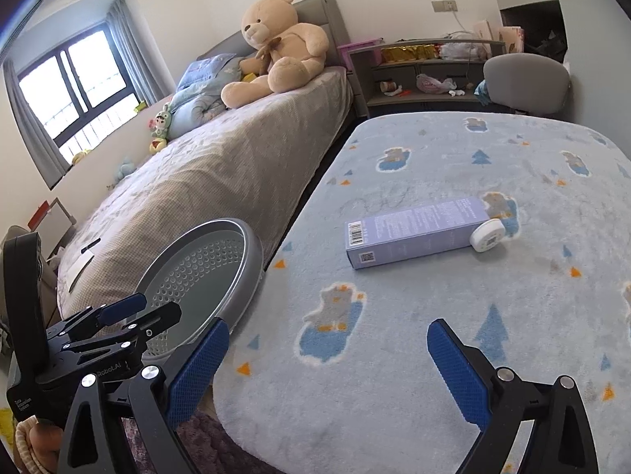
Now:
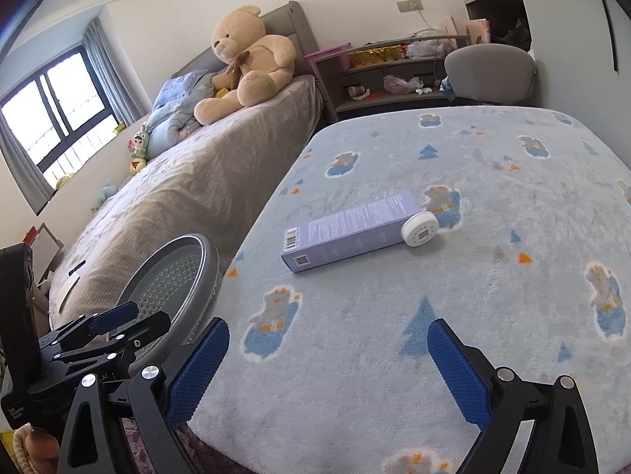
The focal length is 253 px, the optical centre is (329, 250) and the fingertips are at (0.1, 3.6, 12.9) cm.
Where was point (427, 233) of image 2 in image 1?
[494, 240]
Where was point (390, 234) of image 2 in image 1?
[458, 238]
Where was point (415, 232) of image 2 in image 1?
[485, 238]
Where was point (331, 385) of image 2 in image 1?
[403, 392]
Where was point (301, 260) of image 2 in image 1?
[366, 257]
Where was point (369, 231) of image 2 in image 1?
[441, 232]
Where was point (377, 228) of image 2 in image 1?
[449, 231]
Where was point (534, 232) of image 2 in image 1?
[582, 248]
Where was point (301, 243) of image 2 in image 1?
[370, 238]
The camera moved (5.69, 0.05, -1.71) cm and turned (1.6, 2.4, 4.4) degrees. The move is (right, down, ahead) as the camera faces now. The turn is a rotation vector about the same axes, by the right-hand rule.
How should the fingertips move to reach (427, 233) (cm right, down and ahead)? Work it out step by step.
In image 1: (494, 240)
Lens distortion: too large to triangulate
Depth by eye ≈ 23.7 cm
Right of the camera ≈ 9.7 cm
Down from the camera ≈ -1.7 cm
From the fingertips = (right, down, depth) - fingertips = (9.7, -1.7, 23.7) - (0.1, 3.6, 12.9) = (9.6, -5.3, 10.8) cm
Between the fingers? no
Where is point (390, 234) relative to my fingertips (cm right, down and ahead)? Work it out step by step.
In image 1: (458, 238)
Lens distortion: too large to triangulate
Depth by eye ≈ 25.1 cm
Right of the camera = (x - centre x) · depth / focal length = (390 - 329) · 25.1 / 253 = 6.1 cm
Down from the camera = (y - centre y) · depth / focal length = (234 - 250) · 25.1 / 253 = -1.6 cm
From the fingertips = (right, down, depth) - fingertips = (6.1, -1.6, 25.1) - (0.1, 3.6, 12.9) = (6.0, -5.2, 12.2) cm
Between the fingers? no
